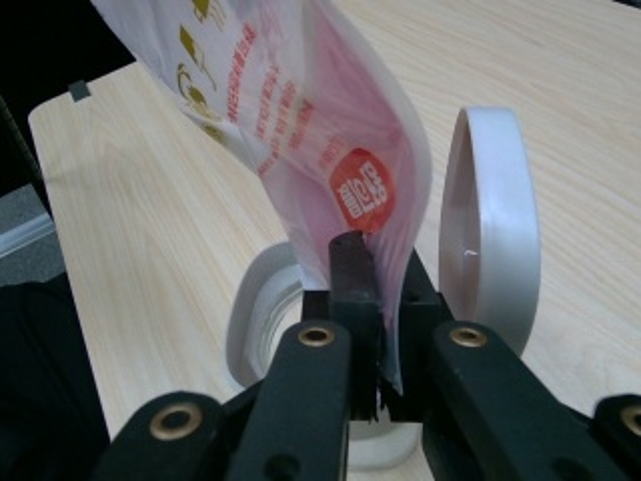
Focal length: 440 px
Camera-to-point (101,127) range? Report lengths in cm. Round it. Digits only.
48

Camera-to-point (561,361) range? Report lengths in cm. Round it. Digits only.
24

Camera-to-point (401,389) range? Report lengths in cm. Round it. Digits only.
8

